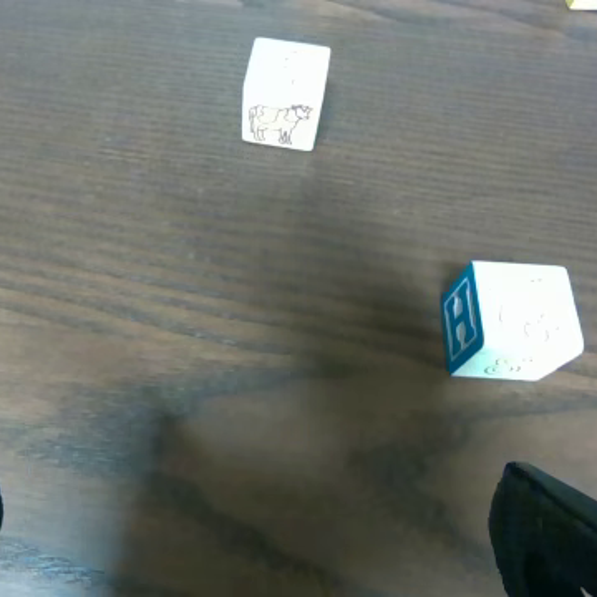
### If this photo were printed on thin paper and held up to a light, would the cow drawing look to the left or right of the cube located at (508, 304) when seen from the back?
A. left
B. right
B. right

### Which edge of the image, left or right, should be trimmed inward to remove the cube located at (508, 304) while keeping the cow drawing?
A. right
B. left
A. right

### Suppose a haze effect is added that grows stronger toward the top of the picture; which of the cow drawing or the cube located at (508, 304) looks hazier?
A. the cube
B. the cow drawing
B. the cow drawing

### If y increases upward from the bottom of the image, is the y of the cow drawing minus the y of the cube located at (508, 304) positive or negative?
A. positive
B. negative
A. positive

